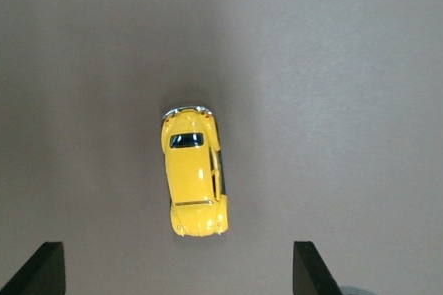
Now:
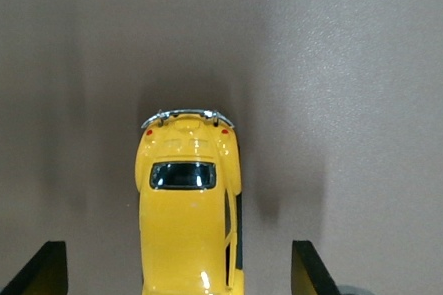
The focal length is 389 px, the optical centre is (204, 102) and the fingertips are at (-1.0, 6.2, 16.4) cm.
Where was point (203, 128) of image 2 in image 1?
[196, 116]
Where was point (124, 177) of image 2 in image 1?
[154, 150]
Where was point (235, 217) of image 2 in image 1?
[217, 162]
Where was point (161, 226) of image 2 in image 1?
[177, 167]
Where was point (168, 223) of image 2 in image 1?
[181, 166]
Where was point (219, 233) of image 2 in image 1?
[207, 168]
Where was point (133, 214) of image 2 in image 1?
[161, 169]
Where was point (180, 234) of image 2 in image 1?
[187, 170]
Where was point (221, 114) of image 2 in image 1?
[206, 108]
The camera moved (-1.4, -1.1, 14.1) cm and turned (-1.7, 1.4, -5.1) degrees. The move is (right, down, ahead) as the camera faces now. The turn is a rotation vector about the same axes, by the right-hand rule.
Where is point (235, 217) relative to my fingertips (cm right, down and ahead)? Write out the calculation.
Match in image 1: (217, 162)
Lens distortion: small
Corrected for the turn = (217, 162) rotated by (1.7, -1.4, 5.1) degrees = (203, 151)
Shift in y = 151 - 217 = -66 px
Pixels from centre = 151 - 102 = 49 px
Depth = (focal length · move down - pixels from centre · move ahead) / shift = (389 · (-1.1) - 49 · 14.1) / (-66) = (-427.9 - 690.9) / (-66) = -1118.8 / (-66) = 17.0 cm
Right of the camera = (x - centre x) · depth / focal length = (235 - 204) · 17.0 / 389 = 1.4 cm
Down from the camera = (y - centre y) · depth / focal length = (217 - 102) · 17.0 / 389 = 5.0 cm
From the fingertips = (right, down, depth) - fingertips = (1.4, 5.0, 17.0) - (-1.0, 6.2, 16.4) = (2.4, -1.2, 0.6) cm
Would closing now pinch that exact spot? maybe
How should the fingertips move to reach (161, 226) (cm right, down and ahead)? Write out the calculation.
Match in image 1: (177, 167)
Lens distortion: small
Corrected for the turn = (177, 167) rotated by (1.7, -1.4, 5.1) degrees = (162, 152)
Shift in y = 152 - 226 = -74 px
Pixels from centre = 152 - 102 = 50 px
Depth = (focal length · move down - pixels from centre · move ahead) / shift = (389 · (-1.1) - 50 · 14.1) / (-74) = (-427.9 - 705) / (-74) = -1132.9 / (-74) = 15.3 cm
Right of the camera = (x - centre x) · depth / focal length = (161 - 204) · 15.3 / 389 = -1.7 cm
Down from the camera = (y - centre y) · depth / focal length = (226 - 102) · 15.3 / 389 = 4.9 cm
From the fingertips = (right, down, depth) - fingertips = (-1.7, 4.9, 15.3) - (-1.0, 6.2, 16.4) = (-0.7, -1.3, -1.1) cm
Would closing now pinch that exact spot? maybe
